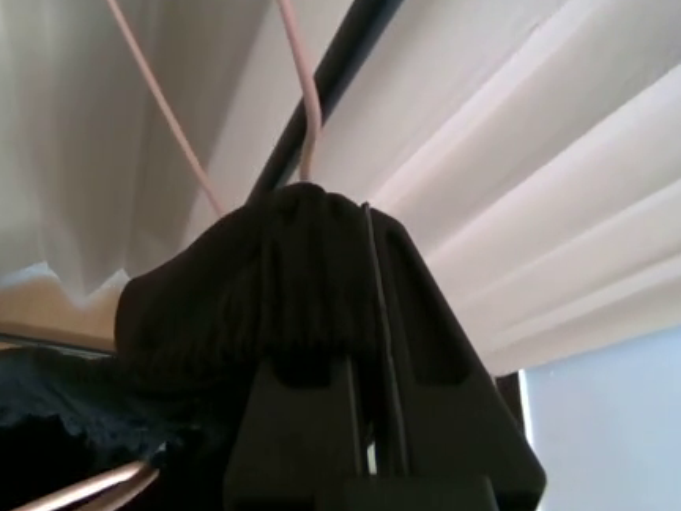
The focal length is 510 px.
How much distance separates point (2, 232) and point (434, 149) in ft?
2.564

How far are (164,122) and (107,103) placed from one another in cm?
7.4

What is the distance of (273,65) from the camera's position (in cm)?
52.1

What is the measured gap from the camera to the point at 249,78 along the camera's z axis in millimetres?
532

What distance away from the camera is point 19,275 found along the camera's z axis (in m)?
1.081

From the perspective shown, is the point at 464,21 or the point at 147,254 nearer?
the point at 464,21

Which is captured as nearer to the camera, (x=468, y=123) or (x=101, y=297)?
(x=468, y=123)

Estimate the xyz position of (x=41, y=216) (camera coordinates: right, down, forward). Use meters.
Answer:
(-0.516, -0.067, 0.853)

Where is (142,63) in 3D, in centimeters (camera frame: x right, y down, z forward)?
(-22.4, -21.6, 56.2)

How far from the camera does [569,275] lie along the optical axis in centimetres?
94.6

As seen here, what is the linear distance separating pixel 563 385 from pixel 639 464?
0.251 metres

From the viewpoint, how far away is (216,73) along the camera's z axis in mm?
547

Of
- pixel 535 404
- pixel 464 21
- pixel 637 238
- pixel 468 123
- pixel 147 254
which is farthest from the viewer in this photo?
pixel 535 404

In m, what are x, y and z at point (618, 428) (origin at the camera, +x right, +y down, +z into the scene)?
(0.609, 0.379, 1.158)

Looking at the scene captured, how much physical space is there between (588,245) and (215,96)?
0.620m

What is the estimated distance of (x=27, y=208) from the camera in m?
0.870

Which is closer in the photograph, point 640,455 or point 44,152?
point 44,152

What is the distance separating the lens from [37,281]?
1.122m

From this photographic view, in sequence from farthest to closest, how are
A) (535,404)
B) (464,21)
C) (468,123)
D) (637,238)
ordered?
1. (535,404)
2. (637,238)
3. (468,123)
4. (464,21)

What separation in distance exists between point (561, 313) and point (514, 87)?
27.56 inches

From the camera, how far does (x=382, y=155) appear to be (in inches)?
25.54

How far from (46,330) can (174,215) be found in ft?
1.707

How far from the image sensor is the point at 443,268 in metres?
0.931
